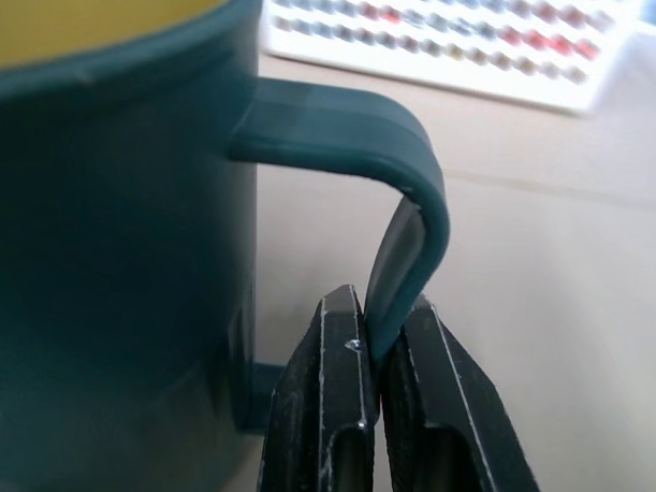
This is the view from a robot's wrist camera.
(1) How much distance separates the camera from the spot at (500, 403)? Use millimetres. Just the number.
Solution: 62
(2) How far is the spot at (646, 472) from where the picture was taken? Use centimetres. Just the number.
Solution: 11.1
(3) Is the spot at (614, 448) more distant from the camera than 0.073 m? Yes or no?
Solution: Yes.
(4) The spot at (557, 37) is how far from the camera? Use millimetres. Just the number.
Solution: 244
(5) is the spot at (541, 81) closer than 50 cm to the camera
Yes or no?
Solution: Yes.
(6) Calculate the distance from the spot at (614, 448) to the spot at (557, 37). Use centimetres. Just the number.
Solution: 22.4
